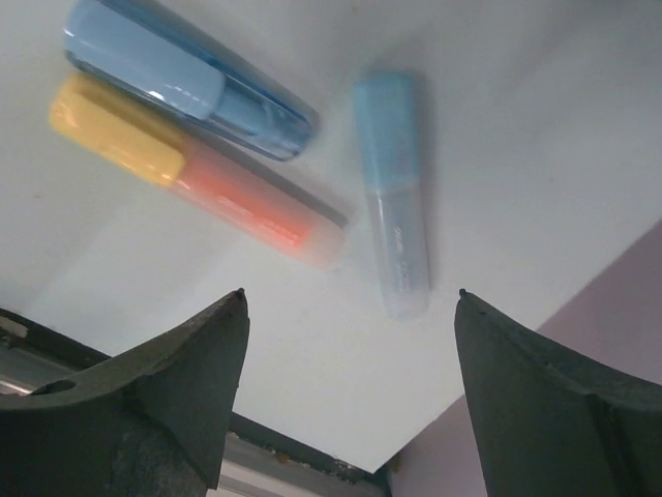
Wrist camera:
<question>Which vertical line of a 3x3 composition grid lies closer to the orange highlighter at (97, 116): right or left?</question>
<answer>left</answer>
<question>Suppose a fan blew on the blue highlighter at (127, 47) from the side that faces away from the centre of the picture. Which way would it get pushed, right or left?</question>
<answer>right</answer>
